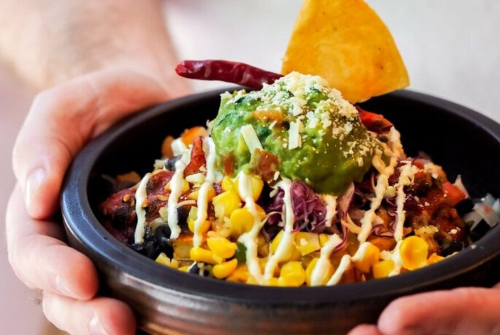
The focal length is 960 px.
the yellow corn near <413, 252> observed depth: 31.8 cm
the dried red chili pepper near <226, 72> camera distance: 37.7 cm
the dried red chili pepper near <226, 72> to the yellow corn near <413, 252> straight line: 10.9 cm
